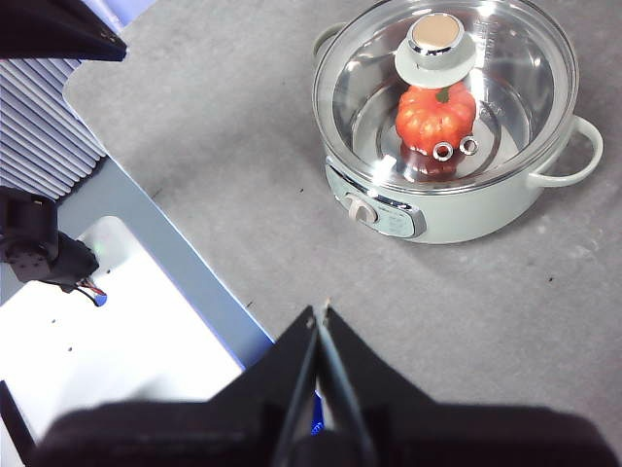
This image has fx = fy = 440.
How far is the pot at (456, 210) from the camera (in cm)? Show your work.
Real size ≈ 23.2 cm
Edge pixels: (325, 152), (578, 72)
Size in pixels = √((578 - 325)² + (152 - 72)²) = 265 px
Depth = focal length × real size / size in pixels = 440 × 23.2 / 265 = 38.5 cm
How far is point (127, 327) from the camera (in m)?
0.536
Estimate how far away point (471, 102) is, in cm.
44.1
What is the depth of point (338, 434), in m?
0.076
